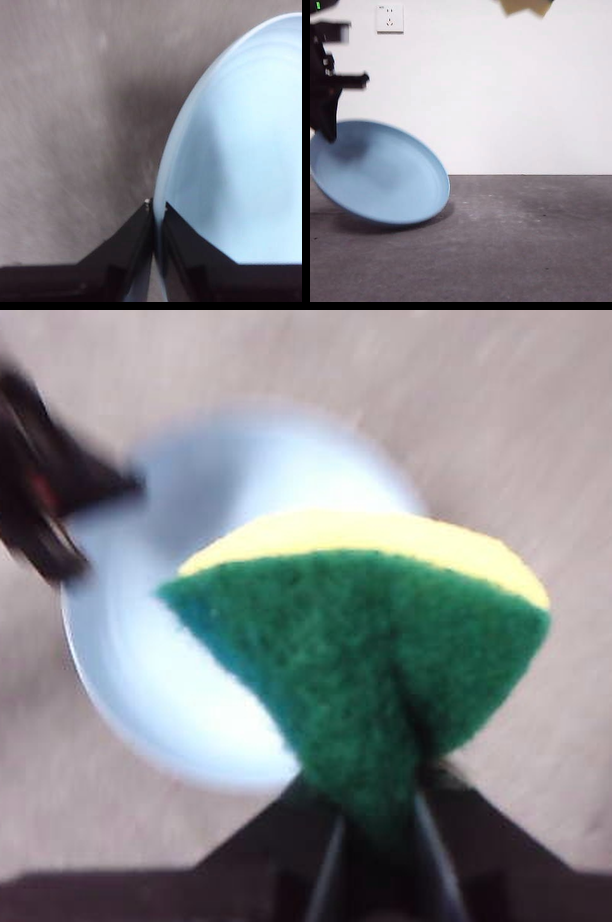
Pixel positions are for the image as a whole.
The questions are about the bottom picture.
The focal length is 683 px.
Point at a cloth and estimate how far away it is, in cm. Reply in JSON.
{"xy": [366, 656], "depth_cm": 10.0}
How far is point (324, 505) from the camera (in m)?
0.50
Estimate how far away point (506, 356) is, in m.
0.56
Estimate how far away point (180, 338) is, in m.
0.61
